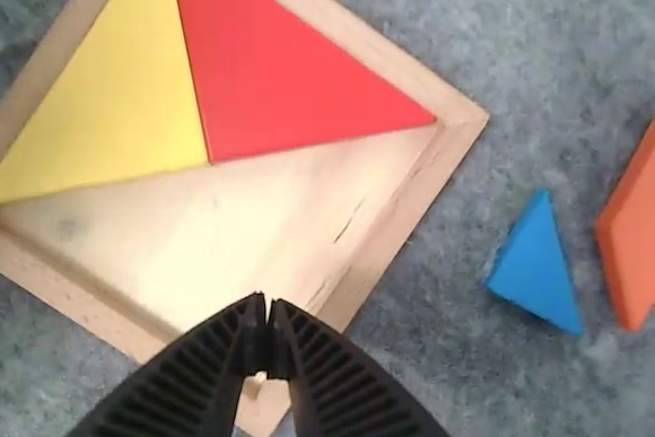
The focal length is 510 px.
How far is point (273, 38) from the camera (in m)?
0.15
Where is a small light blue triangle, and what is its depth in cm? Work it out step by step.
Position in the image: (536, 258)
Edges: (487, 279), (566, 259)
Apparent size = √((566 − 487)² + (279 − 259)²) = 81 px
True size ≈ 2.5 cm
Depth = focal length × true size / apparent size = 510 × 2.5 / 81 = 15.7 cm
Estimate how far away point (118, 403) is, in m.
0.09
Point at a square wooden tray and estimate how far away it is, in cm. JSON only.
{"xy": [407, 201], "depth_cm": 15.3}
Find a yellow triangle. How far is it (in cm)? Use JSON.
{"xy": [114, 107], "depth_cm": 14.8}
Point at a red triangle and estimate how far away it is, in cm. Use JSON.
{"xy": [272, 72], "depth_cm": 15.0}
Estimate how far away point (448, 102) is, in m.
0.15
